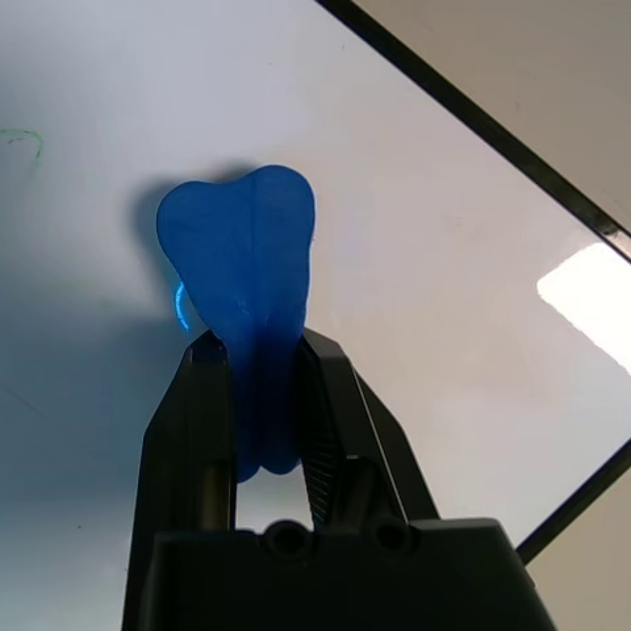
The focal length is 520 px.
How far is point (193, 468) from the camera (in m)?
0.079
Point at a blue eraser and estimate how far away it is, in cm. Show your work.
Position in the image: (246, 268)
Opposite edges: (228, 180), (288, 472)
Size in the image = sqrt((288 - 228)**2 + (472 - 180)**2) = 298 px
Physical size ~ 7.3 cm
Distance from the camera = focal length * physical size / size in the image = 520 * 7.3 / 298 = 12.7 cm
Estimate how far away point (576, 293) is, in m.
0.154
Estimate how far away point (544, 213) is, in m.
0.151
